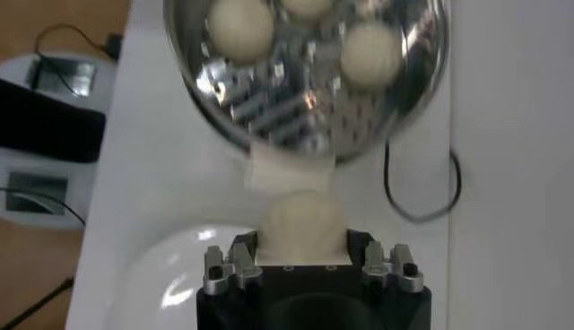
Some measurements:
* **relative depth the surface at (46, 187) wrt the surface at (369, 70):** 54.7 cm
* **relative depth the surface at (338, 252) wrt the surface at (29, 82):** -70.6 cm
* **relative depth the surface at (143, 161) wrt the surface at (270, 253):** 24.6 cm
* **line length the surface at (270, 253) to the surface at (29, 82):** 113.1 cm
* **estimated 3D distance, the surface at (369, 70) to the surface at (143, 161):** 35.9 cm
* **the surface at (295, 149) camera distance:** 35.3 cm
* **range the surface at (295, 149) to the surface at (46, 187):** 93.5 cm
